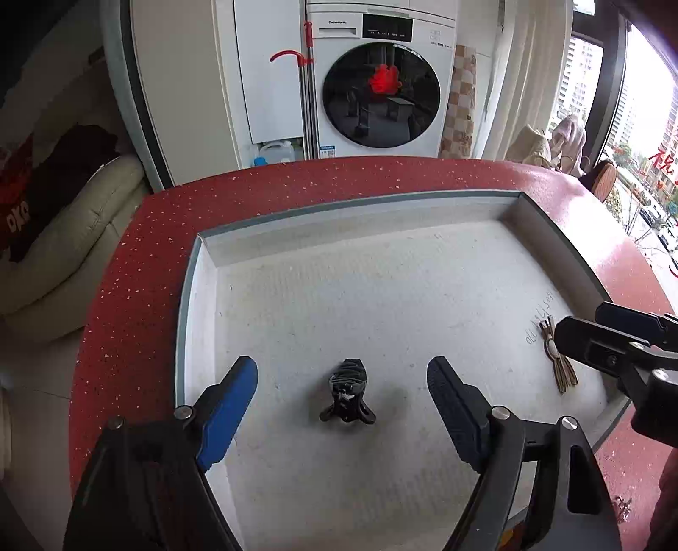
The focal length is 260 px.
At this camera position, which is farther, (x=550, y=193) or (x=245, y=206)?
(x=550, y=193)

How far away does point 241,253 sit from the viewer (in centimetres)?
20.4

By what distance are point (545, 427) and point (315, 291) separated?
0.168 metres

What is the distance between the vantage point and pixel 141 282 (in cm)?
21.8

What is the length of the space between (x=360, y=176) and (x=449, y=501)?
0.341 m

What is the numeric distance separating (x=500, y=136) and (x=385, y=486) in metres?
1.296

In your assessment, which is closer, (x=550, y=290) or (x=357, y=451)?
(x=357, y=451)

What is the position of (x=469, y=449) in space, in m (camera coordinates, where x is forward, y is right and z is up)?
(0.069, 0.043, -0.054)

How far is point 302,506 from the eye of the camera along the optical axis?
108mm

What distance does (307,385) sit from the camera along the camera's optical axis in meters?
0.153

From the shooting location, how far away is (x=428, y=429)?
0.435 feet

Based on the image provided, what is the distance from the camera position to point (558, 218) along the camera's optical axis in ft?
0.933

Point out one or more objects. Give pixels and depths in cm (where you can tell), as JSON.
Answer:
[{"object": "shallow white tray", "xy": [339, 237], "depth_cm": 21.7}, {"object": "cream sofa", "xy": [63, 237]}, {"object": "beige clip", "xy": [559, 360], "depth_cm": 14.5}, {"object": "red-handled mop", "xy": [303, 63]}, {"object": "washing machine", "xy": [381, 85], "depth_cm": 81.2}]

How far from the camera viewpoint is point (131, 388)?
155 millimetres

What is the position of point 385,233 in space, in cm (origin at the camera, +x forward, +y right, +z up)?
(22.5, 3.9, 4.9)

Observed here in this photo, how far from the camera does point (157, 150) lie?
2.059ft

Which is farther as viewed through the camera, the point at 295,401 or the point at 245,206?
the point at 245,206

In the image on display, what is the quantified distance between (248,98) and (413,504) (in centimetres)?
121.6
